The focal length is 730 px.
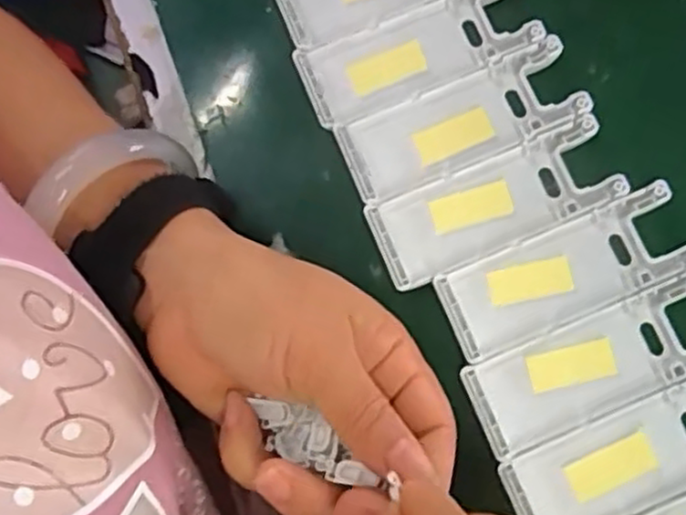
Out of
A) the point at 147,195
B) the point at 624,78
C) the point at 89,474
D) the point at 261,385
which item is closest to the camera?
the point at 89,474

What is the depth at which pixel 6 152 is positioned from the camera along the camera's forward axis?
0.287 metres

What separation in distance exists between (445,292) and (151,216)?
0.384 ft

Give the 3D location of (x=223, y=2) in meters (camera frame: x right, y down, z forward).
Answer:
(-0.054, -0.118, 0.347)

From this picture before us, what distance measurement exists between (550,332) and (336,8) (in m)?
0.175

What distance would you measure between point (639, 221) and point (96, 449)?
22.1cm

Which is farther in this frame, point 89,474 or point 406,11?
point 406,11

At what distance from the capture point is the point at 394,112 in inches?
12.71

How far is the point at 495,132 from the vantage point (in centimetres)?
31.4

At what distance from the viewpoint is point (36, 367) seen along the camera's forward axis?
215mm

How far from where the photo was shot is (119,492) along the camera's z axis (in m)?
0.228

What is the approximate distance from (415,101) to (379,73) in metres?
0.022

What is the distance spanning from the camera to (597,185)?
0.972 ft

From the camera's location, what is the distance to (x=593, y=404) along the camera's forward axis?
285mm

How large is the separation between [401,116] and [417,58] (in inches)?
1.14

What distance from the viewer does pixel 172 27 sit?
349 mm

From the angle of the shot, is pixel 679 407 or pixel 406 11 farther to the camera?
pixel 406 11

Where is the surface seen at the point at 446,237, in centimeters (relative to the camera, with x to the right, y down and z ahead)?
(4.5, -0.8, 31.1)

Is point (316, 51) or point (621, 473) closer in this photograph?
point (621, 473)

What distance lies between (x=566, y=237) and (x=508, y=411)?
76 millimetres

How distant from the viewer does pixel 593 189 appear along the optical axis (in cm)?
29.6

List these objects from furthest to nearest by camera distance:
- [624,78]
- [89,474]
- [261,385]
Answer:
[624,78], [261,385], [89,474]

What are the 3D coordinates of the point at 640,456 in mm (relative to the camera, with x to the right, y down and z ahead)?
(119, 79, 280)
